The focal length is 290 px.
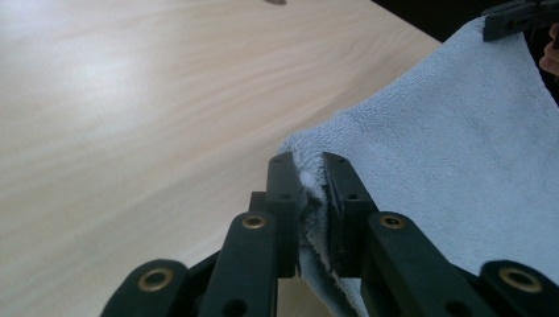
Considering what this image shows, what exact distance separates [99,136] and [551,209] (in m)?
0.359

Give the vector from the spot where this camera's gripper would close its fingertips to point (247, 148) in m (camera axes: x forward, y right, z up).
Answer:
(0.114, -0.035, 0.014)

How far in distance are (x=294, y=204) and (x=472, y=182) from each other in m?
0.227

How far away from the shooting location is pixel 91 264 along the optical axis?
0.144m

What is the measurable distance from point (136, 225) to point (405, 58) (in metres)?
0.446

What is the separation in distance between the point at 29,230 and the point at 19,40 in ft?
0.570

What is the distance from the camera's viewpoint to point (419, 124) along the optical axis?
0.799 feet

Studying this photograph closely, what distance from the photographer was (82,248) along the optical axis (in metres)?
0.147

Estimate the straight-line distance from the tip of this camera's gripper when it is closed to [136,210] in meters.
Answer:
0.113

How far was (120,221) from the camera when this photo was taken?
0.162 meters

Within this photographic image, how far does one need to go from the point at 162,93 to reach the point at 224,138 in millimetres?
67

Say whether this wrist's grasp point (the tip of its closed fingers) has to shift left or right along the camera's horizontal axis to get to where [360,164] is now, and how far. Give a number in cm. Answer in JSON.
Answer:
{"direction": "right", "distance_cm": 4.5}

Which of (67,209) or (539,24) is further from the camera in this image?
(539,24)

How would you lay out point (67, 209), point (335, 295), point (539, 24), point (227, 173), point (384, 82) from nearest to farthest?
point (335, 295) < point (67, 209) < point (227, 173) < point (539, 24) < point (384, 82)

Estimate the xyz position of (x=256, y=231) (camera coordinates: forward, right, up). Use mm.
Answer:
(68, -5, -18)

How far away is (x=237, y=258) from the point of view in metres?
0.059

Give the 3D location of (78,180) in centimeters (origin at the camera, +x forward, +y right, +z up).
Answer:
(17.0, -12.0, -1.3)

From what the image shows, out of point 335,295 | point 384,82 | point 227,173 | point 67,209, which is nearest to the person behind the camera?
point 335,295

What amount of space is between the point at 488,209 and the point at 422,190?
65 millimetres

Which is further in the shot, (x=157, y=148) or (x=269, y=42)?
(x=269, y=42)

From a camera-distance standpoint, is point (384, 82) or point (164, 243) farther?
point (384, 82)

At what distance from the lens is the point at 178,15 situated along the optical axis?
32.5cm

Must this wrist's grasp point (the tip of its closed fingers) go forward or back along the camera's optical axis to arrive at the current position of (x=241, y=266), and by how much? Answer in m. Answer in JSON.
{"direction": "back", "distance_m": 0.055}

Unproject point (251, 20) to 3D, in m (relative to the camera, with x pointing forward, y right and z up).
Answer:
(0.370, -0.035, 0.179)

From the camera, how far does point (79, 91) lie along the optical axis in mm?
212

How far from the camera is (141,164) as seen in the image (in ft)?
0.621

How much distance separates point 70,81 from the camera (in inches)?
8.49
